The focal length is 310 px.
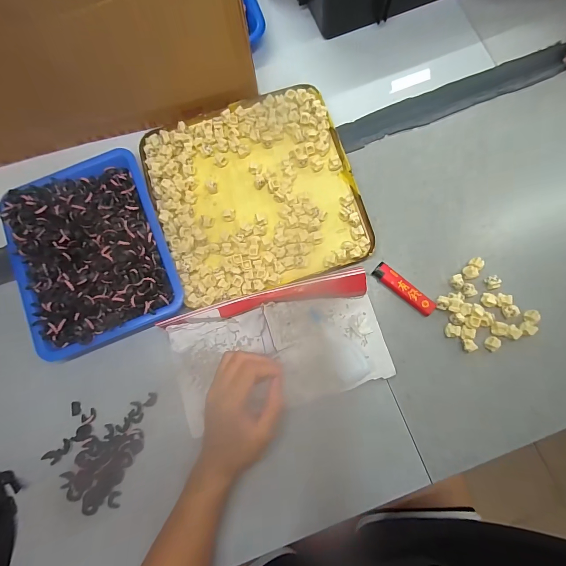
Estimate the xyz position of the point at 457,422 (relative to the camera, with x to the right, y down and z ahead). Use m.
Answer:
(0.190, 0.152, 0.334)

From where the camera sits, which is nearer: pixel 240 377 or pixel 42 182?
pixel 240 377

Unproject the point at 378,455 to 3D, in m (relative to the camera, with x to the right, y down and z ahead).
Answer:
(0.109, 0.197, 0.349)

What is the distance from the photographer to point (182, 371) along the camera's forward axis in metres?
0.351

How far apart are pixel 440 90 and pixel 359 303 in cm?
30.3

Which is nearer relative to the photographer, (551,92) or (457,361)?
(457,361)

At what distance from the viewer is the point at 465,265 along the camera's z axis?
14.17 inches

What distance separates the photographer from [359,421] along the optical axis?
36.2 centimetres

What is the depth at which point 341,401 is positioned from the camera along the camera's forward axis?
369 mm

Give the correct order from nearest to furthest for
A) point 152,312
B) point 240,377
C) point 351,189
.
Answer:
1. point 240,377
2. point 152,312
3. point 351,189

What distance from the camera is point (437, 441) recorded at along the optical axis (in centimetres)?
33.5

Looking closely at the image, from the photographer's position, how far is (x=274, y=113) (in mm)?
390

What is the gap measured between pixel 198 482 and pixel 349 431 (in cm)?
17.4

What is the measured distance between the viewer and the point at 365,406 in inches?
14.29

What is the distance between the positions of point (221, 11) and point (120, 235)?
26.1 centimetres

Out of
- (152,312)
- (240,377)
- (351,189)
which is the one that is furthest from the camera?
(351,189)

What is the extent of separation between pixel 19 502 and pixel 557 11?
0.916 m

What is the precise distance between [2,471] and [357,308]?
16.85 inches

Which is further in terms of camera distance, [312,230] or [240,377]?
[312,230]

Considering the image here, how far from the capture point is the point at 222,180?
0.389m

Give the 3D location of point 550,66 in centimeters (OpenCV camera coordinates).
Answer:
(34.8, -28.2, 39.8)

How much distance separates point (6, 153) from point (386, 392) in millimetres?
579

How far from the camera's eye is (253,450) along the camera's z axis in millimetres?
291
